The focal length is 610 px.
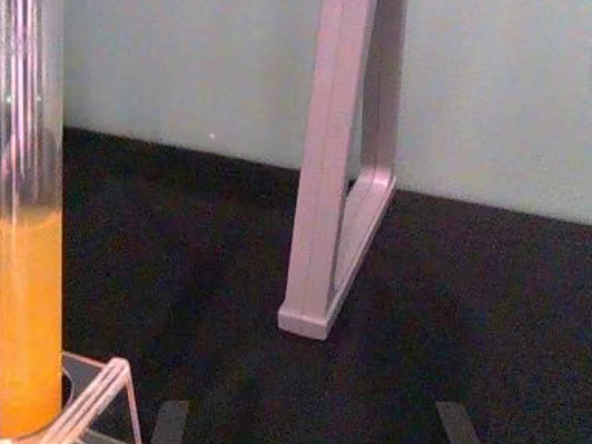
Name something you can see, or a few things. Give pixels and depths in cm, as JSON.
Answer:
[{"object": "test tube", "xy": [28, 306], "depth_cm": 15.8}]

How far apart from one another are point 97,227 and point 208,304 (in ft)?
0.348

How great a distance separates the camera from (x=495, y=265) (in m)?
0.360

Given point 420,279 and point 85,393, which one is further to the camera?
point 420,279

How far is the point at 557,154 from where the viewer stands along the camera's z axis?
0.396 m

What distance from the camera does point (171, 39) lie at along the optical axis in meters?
0.451

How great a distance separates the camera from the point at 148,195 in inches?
16.42

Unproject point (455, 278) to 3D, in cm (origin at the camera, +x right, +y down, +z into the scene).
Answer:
(9.1, 3.2, 34.8)

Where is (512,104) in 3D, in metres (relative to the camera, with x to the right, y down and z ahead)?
(0.139, -0.076, 0.391)

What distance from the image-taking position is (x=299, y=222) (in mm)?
287

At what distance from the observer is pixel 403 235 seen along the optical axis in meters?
0.385

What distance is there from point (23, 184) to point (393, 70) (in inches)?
10.09

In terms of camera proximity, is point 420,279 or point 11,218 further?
point 420,279

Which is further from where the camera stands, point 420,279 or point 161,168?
point 161,168

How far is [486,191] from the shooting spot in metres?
0.425

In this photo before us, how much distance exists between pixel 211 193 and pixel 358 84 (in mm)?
187

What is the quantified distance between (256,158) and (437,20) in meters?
0.169

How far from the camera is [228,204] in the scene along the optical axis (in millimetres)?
411
